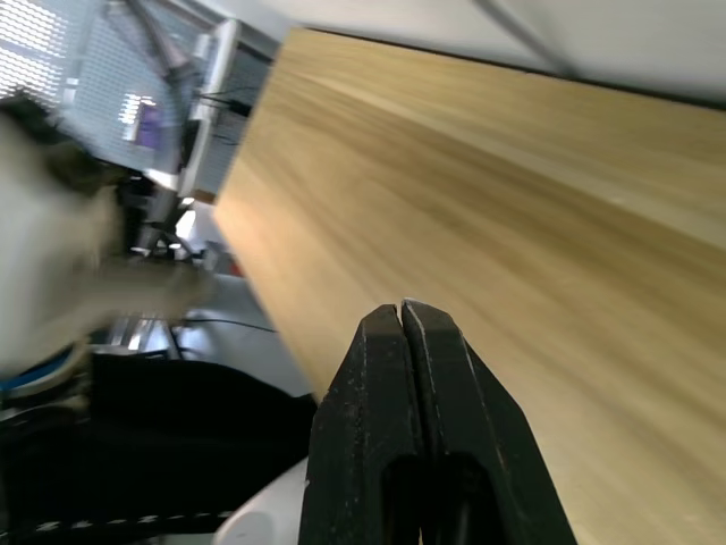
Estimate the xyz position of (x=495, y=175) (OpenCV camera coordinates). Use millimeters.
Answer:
(85, -60, 286)

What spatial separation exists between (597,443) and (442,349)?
18.2cm

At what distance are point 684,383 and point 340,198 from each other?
0.974ft

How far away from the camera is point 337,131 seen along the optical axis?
0.448m

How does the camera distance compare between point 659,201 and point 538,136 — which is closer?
point 659,201

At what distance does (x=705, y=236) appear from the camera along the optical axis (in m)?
0.197

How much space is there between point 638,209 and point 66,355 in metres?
0.290

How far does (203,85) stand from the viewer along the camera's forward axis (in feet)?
2.970

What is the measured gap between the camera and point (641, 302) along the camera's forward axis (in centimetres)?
20.9

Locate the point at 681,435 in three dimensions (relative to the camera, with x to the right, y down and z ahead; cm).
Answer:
(13.6, 7.1, 18.7)

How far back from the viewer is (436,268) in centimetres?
30.2

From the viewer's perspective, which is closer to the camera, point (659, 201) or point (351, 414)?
point (351, 414)

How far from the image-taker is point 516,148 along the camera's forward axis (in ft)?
0.914

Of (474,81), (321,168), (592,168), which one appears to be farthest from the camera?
(321,168)

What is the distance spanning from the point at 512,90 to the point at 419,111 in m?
0.085

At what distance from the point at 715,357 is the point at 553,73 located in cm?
20.4

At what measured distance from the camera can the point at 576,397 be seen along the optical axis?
0.220m

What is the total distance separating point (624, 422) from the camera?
0.666 feet

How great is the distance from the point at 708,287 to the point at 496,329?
0.103 meters

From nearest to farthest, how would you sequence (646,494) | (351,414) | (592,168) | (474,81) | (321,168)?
(351,414), (646,494), (592,168), (474,81), (321,168)

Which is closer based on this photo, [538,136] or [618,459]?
[618,459]

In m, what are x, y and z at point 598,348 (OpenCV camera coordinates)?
(0.116, 0.039, 0.218)

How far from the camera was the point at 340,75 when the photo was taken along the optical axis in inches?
18.60
